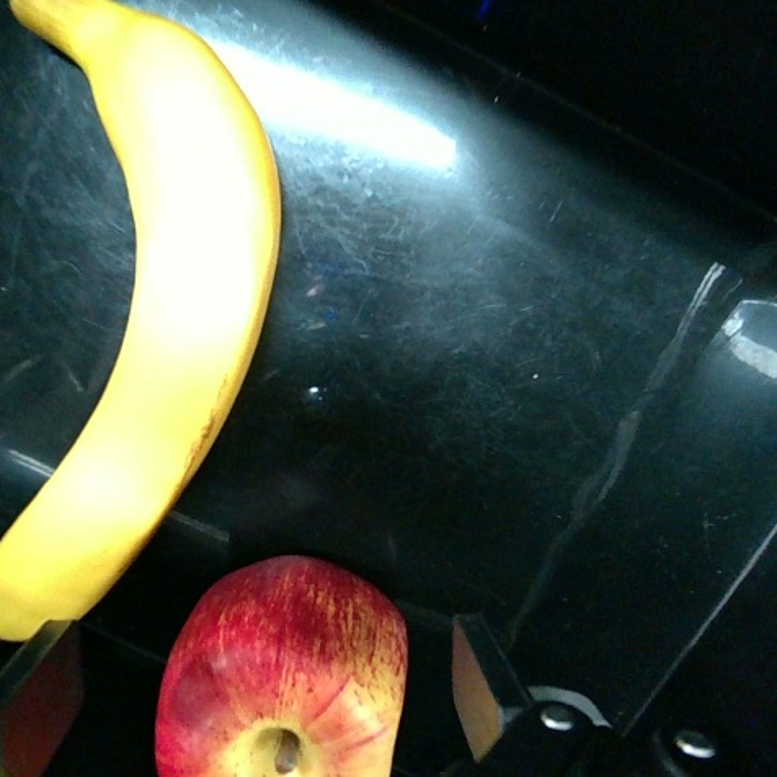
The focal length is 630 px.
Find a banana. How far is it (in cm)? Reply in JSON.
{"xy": [183, 128], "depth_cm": 15.0}
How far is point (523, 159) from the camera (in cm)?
17.8
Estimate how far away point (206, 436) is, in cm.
16.5
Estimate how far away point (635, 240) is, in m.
0.181
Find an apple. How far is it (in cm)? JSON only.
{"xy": [284, 674], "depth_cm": 14.9}
